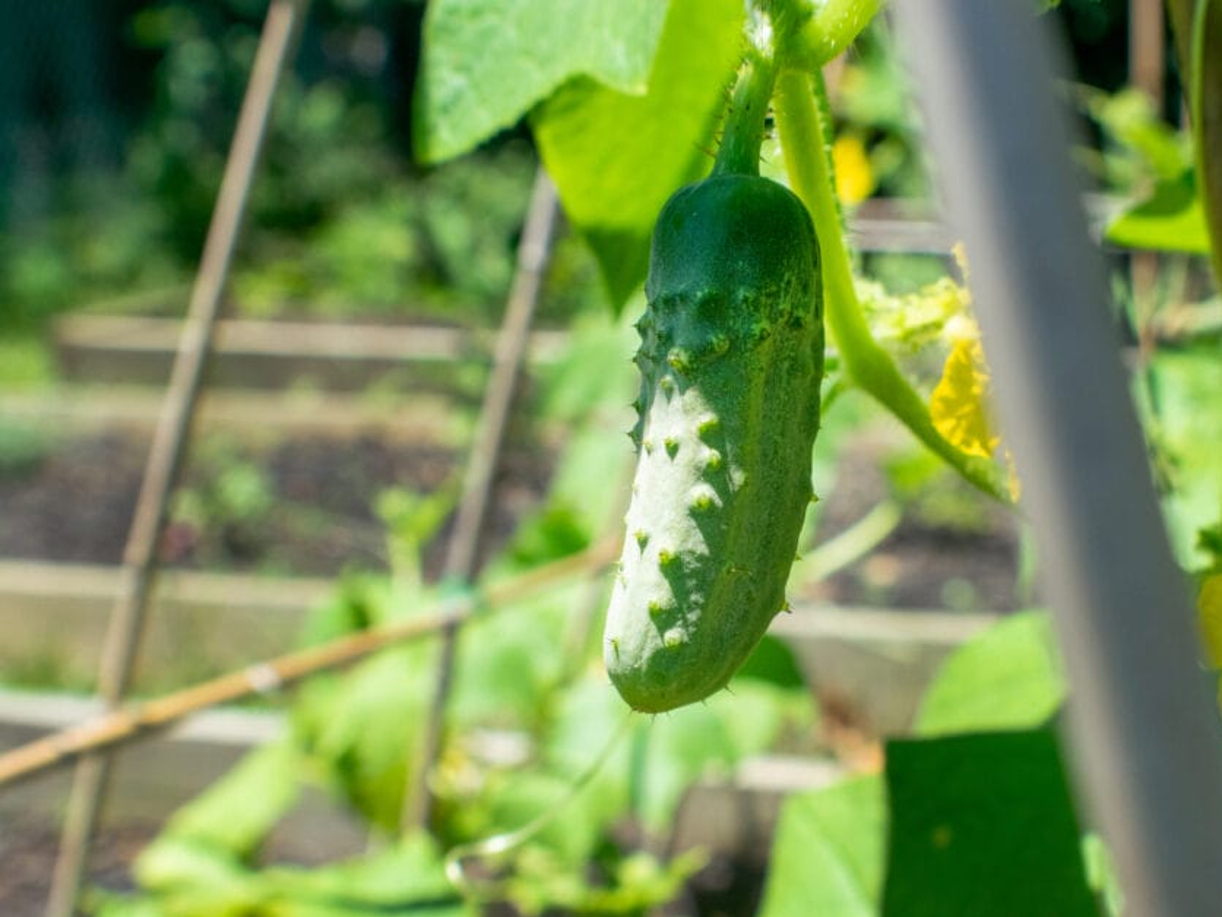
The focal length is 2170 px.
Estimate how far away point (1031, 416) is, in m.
0.251
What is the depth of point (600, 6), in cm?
44.9
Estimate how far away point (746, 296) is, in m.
0.353
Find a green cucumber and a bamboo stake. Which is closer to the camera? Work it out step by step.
Green cucumber: pixel (715, 439), depth: about 35.2 cm
Bamboo stake: pixel (483, 478), depth: about 97.2 cm
Depths: 35.2 < 97.2
Answer: green cucumber
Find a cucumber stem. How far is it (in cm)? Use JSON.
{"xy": [844, 291], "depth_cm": 41.5}
